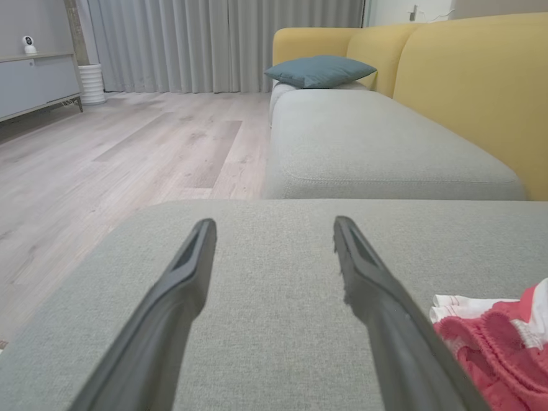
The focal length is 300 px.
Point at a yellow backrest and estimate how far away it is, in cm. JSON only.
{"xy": [544, 84], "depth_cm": 64.6}
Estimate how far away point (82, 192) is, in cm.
130.5
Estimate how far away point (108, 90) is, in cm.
367.5
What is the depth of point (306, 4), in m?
3.240
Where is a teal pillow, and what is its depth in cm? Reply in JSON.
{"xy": [321, 71], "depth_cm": 162.6}
